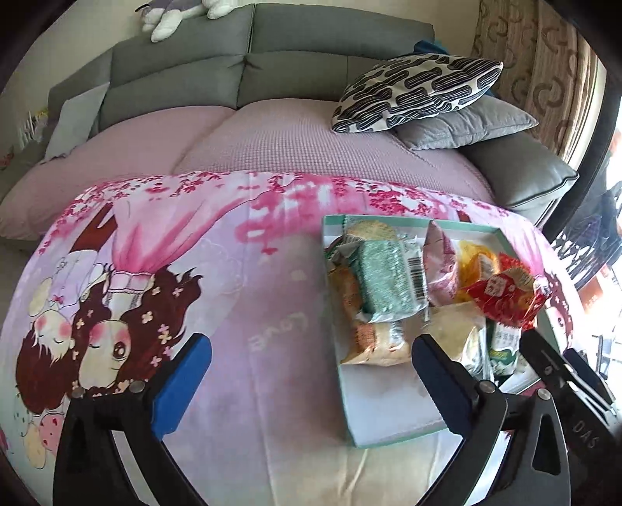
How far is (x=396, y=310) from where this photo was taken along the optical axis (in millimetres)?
158

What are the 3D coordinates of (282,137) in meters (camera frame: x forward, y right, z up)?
(0.436, -0.058, 0.269)

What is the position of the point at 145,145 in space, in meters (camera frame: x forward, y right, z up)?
(0.467, -0.444, 0.330)

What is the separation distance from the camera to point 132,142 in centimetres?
48.5

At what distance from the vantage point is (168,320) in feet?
0.66

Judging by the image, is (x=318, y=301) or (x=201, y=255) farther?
(x=201, y=255)

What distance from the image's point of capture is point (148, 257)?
0.24m

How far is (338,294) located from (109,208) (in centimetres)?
38.3

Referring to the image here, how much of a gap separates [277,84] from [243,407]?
93.9cm

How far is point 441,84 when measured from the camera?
1.029 ft

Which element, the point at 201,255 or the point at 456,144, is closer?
the point at 201,255

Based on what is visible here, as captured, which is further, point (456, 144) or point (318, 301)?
point (456, 144)

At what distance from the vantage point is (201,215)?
0.29 m

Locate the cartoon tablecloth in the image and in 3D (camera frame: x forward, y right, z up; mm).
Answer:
(253, 311), at (214, -52, -40)

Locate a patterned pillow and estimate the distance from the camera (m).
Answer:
[416,90], 0.349 m

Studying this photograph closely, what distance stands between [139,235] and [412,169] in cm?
47.4

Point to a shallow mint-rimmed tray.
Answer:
(344, 389)

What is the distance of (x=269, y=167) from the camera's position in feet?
1.28

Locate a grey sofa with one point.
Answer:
[272,78]

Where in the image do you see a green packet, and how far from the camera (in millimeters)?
(389, 280), 167 millimeters

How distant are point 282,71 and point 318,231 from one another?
776 millimetres

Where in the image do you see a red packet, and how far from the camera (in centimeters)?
(505,292), 15.3 centimeters

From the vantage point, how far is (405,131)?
445 mm
